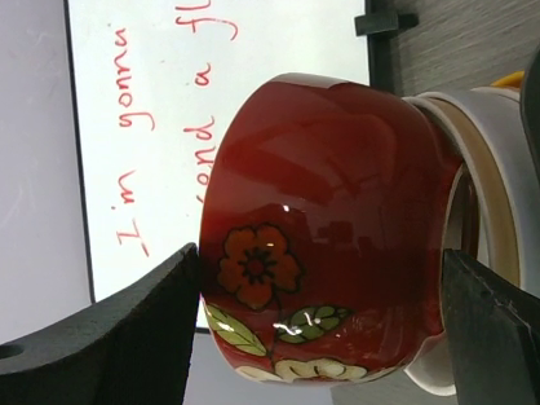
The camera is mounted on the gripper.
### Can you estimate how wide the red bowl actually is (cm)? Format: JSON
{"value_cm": 6.5}

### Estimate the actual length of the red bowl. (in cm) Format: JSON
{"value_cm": 9.1}

